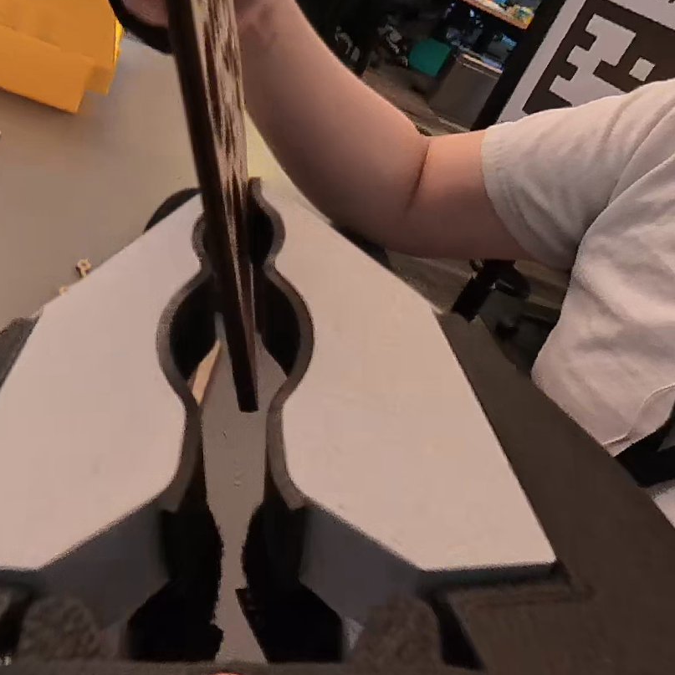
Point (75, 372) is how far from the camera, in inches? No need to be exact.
3

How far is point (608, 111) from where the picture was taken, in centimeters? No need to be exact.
45

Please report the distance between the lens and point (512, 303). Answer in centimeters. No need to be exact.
251

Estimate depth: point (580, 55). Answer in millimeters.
796

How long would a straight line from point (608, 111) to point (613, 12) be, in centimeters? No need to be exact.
40

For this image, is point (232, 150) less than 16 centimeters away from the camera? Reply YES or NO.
YES

